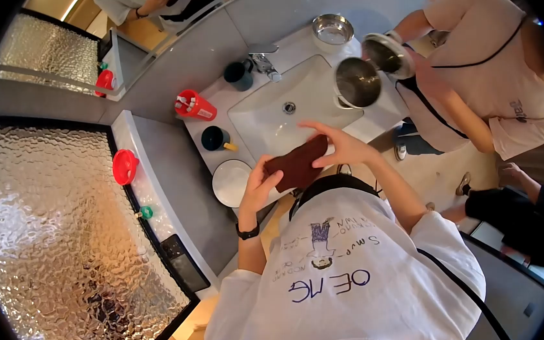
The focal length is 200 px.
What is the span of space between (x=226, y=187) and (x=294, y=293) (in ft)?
1.753

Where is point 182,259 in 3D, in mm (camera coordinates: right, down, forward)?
(-232, 229, 437)

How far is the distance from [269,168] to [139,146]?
0.399 metres

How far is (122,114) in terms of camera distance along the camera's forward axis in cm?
47.1

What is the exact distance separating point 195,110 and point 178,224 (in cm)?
36.1

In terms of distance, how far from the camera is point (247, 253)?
0.422m

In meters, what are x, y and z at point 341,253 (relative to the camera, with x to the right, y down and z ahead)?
(0.112, 0.134, 0.287)

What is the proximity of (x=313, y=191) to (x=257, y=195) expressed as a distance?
0.288 metres

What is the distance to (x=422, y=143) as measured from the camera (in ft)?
2.239

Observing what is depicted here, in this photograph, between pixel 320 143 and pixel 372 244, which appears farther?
pixel 320 143

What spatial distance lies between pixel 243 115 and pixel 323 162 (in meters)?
0.472

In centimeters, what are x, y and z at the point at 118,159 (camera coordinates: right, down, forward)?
(-42.2, -3.0, 42.6)

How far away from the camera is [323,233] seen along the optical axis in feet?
1.201

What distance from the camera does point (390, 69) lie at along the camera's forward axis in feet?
1.171

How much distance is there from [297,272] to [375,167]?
0.256 m

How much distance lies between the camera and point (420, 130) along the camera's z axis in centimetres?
61.3

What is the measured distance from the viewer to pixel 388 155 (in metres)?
1.406

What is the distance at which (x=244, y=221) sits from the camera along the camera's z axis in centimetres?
40.7

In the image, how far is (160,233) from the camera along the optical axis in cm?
46.0
